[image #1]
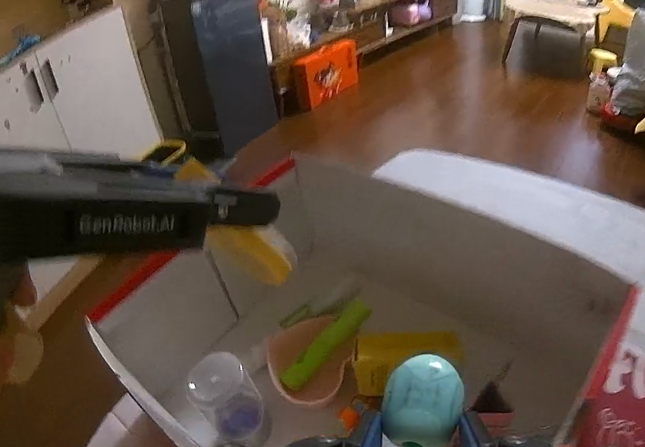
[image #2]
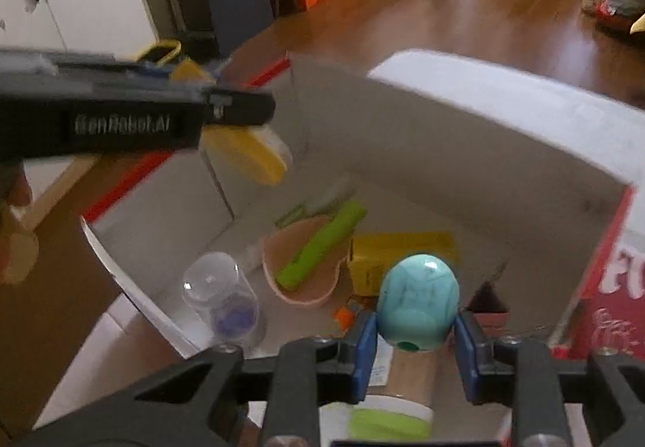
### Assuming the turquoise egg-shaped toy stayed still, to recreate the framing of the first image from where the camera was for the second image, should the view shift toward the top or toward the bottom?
toward the top

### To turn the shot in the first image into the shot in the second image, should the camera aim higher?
no

